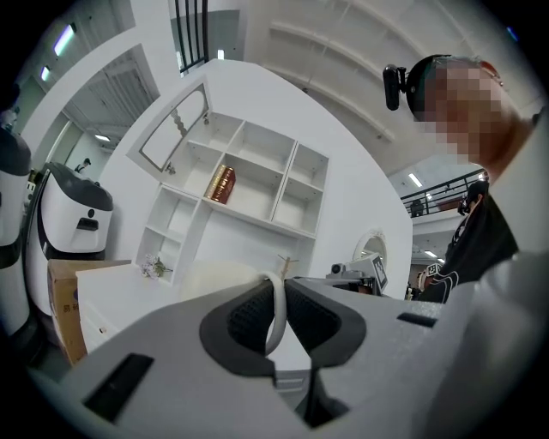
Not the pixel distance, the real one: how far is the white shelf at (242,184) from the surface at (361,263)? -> 90.6 cm
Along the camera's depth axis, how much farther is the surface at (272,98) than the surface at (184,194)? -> 56.6 cm
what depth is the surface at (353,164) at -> 126.5 cm
